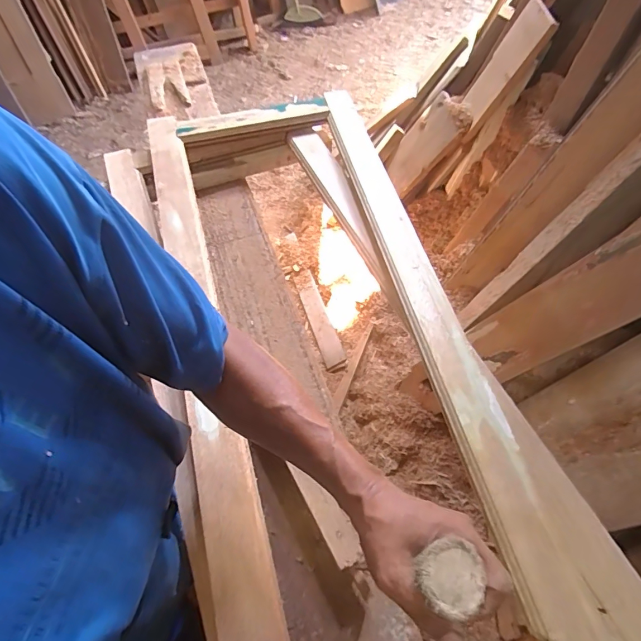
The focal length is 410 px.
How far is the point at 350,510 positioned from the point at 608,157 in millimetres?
857

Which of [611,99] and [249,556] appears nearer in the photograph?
[249,556]

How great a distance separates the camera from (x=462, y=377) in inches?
23.53

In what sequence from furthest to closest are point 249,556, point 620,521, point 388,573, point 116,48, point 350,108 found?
point 116,48, point 350,108, point 620,521, point 249,556, point 388,573

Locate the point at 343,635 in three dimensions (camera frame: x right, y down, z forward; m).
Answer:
(0.028, 0.386, 0.506)

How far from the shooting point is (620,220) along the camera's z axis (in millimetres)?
776

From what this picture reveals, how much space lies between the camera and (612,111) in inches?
32.46

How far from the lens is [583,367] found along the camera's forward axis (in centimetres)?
82.5

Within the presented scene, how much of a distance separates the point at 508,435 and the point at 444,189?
1.03m

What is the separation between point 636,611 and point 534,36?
47.39 inches

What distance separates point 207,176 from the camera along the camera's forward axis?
96.1 centimetres

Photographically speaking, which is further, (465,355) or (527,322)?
(527,322)

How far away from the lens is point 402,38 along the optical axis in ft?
7.66

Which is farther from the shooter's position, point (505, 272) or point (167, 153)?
point (505, 272)

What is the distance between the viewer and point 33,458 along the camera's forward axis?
0.25 metres

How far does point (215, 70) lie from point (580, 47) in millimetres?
1924

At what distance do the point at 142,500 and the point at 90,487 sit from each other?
0.08 m

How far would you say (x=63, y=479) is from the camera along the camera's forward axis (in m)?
0.27

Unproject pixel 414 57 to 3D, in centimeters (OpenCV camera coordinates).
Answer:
(52.2, -146.1, 229.1)

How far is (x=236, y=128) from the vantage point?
0.95 m

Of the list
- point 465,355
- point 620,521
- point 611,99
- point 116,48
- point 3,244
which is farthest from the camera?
point 116,48

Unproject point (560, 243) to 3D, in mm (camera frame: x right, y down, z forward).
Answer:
(513, -164, 881)

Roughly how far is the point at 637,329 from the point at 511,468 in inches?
16.70
